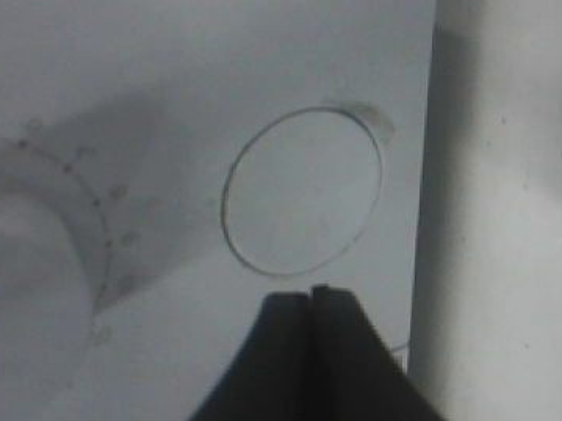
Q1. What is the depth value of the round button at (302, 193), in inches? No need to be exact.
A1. 6

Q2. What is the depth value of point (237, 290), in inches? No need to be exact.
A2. 6

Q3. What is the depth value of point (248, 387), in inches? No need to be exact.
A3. 4

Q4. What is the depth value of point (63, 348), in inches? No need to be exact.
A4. 5

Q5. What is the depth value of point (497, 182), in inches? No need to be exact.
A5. 7

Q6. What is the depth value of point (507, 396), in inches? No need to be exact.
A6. 7

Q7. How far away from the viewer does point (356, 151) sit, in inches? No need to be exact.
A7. 6

